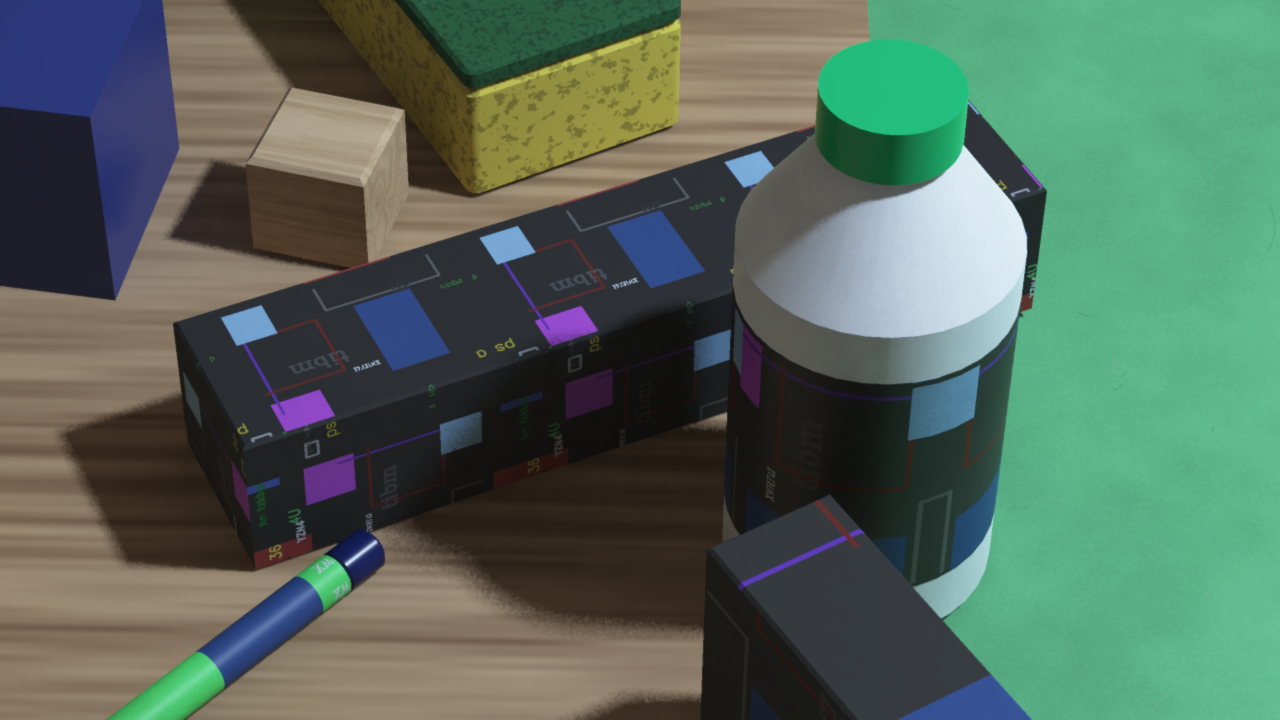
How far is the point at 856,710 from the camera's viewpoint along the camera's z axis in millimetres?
617

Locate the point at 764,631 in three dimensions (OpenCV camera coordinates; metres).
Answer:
(0.024, 0.053, 0.637)

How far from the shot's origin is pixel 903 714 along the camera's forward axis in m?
0.617

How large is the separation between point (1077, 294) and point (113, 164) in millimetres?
236

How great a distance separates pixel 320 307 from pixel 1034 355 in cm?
17.5

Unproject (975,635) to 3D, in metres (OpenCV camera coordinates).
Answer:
(0.074, 0.061, 0.720)

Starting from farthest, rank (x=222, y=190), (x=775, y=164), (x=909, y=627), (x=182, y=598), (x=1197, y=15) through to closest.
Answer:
(x=1197, y=15), (x=222, y=190), (x=775, y=164), (x=182, y=598), (x=909, y=627)

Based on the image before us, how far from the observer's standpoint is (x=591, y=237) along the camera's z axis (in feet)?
2.462

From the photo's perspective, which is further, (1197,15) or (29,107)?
(1197,15)

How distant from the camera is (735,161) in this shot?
0.770m

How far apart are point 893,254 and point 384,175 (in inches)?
7.29

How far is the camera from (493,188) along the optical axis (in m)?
0.823

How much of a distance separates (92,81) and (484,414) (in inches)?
4.93

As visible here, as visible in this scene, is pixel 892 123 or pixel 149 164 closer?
pixel 892 123

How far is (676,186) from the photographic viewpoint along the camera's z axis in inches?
30.06

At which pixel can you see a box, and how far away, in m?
[488,352], 0.723 m

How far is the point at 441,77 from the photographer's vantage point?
31.79 inches

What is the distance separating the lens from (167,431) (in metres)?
0.759
